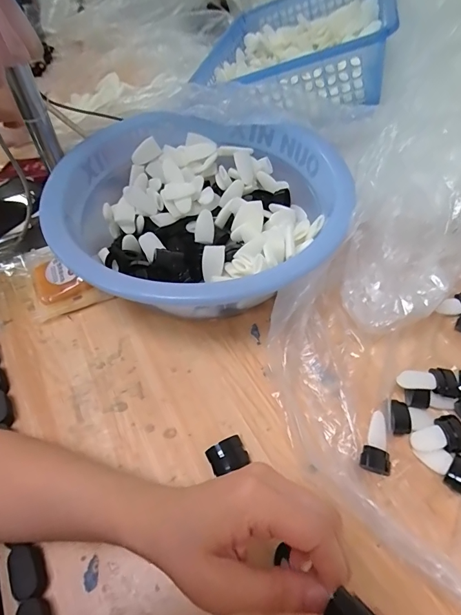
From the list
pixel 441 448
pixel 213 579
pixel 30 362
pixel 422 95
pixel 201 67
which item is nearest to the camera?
pixel 213 579

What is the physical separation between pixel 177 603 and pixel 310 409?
0.624 feet

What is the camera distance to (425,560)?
26.5 cm

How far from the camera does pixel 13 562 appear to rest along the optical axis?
296 millimetres

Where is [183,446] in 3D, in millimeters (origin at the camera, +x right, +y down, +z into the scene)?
(-45, 133, 364)

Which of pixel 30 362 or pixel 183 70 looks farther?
pixel 183 70

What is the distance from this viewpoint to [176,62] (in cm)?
70.8

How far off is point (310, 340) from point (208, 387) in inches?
4.66

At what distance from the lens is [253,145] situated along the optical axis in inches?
21.81

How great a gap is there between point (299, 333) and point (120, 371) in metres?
0.198

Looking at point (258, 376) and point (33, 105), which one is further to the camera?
point (33, 105)

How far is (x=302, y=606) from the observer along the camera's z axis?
7.33 inches

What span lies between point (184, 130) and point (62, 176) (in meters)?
0.187

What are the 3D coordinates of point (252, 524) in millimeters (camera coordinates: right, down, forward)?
(11, 108, 188)

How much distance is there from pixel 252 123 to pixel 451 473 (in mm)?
472

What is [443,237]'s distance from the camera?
394 mm

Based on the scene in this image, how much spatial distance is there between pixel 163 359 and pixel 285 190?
282 millimetres

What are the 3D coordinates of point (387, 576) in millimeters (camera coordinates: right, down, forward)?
(124, 213, 300)

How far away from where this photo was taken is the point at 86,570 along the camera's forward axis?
0.306 m

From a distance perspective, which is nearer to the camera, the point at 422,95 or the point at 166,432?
the point at 166,432

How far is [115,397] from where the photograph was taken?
15.55 inches

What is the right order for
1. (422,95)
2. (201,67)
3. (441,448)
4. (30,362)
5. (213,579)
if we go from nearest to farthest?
(213,579) < (441,448) < (30,362) < (422,95) < (201,67)

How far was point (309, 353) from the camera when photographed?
0.396 meters
